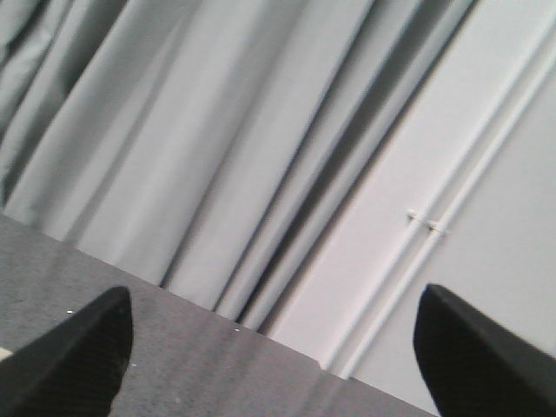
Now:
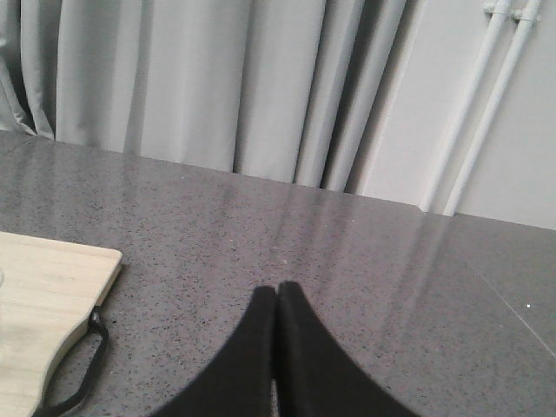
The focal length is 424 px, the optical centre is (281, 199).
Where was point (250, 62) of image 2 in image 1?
[207, 197]
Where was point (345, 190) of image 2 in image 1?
[259, 330]
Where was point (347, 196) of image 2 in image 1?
[259, 338]
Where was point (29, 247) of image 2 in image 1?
out of view
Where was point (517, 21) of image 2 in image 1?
[431, 229]
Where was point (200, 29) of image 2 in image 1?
[172, 159]
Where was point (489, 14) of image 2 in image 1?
[410, 217]
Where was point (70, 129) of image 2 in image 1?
[21, 207]
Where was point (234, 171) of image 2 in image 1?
[162, 286]
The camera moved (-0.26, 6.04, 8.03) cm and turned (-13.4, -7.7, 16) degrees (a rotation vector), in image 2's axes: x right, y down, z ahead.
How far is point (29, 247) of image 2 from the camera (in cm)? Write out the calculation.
Match in image 1: out of view, so can't triangulate
Depth by eye ≈ 39.2 cm
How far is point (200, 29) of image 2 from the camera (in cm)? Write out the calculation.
Match in image 1: (172, 159)
Lens distortion: small
Corrected for the turn = (172, 159) rotated by (13.4, 7.7, -16) degrees = (207, 83)
Disparity in y = 83 - 29 = 54 px
Pixels from centre = 83 - 199 = -116 px
Depth = (focal length · move down - pixels from centre · move ahead) / disparity = (424 · 6.04 - (-116) · 8.03) / 54 = (2560.96 - (-931.48)) / 54 = 3492.44 / 54 = 64.7 cm
